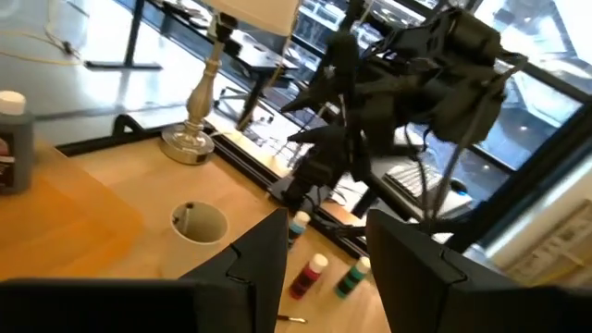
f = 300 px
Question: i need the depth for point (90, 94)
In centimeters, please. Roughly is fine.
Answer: Around 228 cm.

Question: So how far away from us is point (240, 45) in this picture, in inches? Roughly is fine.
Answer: Around 81 in.

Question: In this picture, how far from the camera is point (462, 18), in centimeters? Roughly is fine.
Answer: Around 32 cm.

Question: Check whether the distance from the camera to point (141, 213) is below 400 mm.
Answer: No.

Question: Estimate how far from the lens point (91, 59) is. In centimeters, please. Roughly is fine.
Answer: Around 265 cm.

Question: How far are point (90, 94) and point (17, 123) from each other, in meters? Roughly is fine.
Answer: Around 2.29 m.

